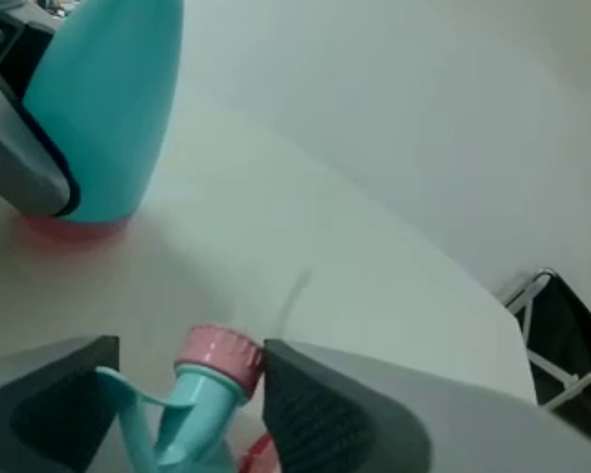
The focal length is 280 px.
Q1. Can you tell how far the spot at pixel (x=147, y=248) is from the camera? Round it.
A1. Its depth is about 7 inches.

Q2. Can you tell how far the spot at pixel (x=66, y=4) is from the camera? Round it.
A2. Its depth is about 31 inches.

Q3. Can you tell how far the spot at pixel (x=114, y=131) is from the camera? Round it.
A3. Its depth is about 4 inches.

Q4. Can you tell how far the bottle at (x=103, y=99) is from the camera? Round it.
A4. Its depth is about 3 inches.

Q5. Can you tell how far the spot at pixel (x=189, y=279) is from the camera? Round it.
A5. Its depth is about 7 inches.

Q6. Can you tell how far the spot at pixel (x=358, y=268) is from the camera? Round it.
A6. Its depth is about 12 inches.

